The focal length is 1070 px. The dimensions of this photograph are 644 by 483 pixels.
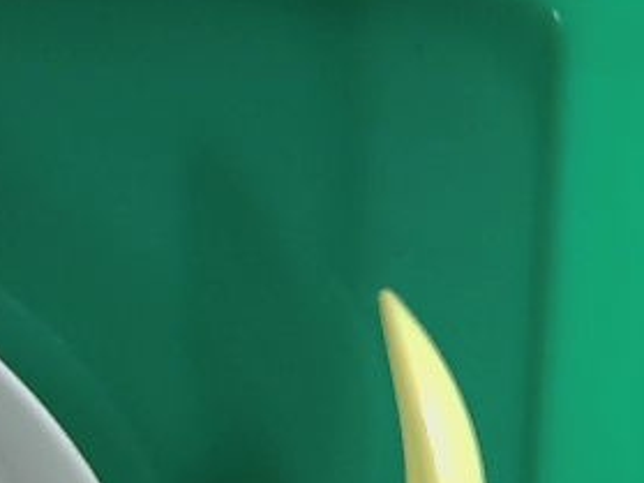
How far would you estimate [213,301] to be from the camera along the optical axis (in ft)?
0.572

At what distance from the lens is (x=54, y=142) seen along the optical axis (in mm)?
173

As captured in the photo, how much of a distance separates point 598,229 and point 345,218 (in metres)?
0.040

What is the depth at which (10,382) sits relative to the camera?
0.498 feet

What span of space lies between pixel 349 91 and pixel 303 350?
43mm

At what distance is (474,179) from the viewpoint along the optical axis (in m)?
0.177

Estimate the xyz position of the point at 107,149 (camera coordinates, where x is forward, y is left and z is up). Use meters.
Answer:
(0.173, 0.035, 0.015)

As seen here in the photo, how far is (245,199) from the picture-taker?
0.175 meters

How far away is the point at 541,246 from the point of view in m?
0.176

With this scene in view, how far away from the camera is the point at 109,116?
0.173m

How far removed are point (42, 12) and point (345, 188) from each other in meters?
0.056

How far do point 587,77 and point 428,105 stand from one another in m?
0.025

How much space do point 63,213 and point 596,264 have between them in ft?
0.281

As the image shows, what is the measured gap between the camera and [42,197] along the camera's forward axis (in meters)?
0.173

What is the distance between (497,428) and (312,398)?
3.1cm

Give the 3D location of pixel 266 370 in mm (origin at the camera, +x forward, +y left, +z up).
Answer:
(175, 9, -21)

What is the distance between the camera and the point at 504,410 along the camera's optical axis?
0.580 ft

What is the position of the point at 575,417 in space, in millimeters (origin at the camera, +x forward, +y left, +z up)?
(172, -41, -28)
